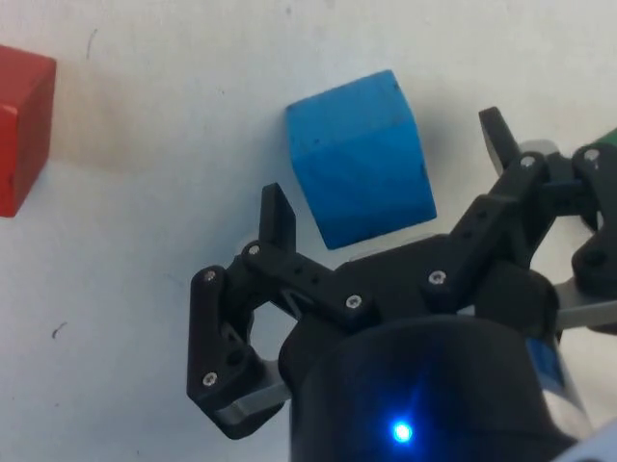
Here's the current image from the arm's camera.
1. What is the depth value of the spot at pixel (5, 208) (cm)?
22.9 cm
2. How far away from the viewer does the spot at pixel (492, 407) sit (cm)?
10.4 cm
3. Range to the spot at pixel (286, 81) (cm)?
25.5 cm
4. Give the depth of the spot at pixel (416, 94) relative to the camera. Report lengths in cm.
26.2 cm
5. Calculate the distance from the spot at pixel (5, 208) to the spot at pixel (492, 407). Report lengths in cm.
20.0 cm
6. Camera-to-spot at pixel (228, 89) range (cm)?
25.6 cm
